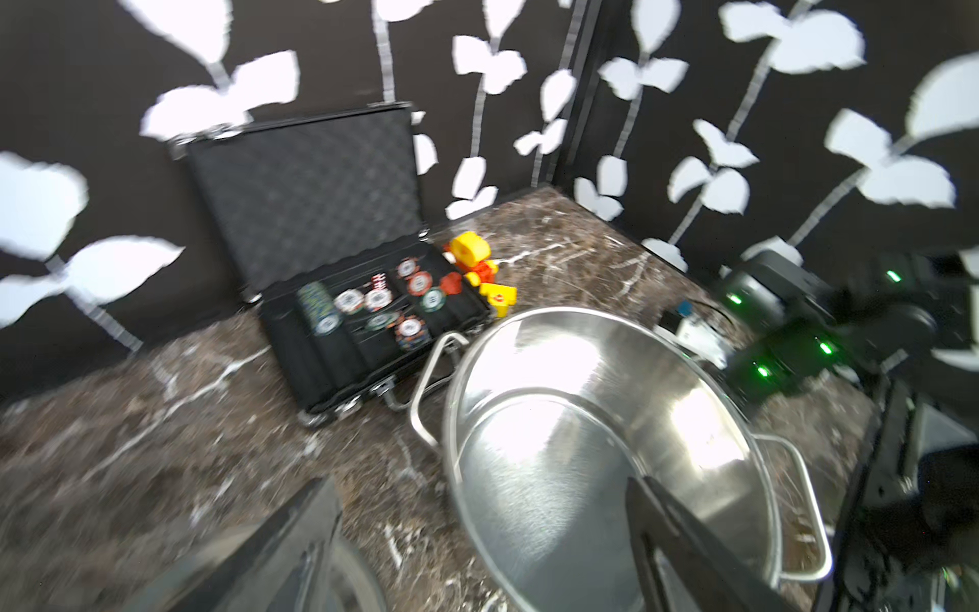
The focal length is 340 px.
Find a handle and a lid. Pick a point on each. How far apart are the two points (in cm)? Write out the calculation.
Handle: pixel (810, 500), depth ~ 25.2 cm
Lid: pixel (307, 185), depth ~ 47.3 cm
Offset in the image plane ~ 55.9 cm
Depth offset = 47.3 - 25.2 = 22.1 cm
Total distance = sqrt(offset in the image plane**2 + depth offset**2) = sqrt(55.9**2 + 22.1**2) = 60.1 cm
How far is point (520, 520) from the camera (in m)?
0.378
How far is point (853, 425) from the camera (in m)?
0.509
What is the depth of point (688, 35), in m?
0.616
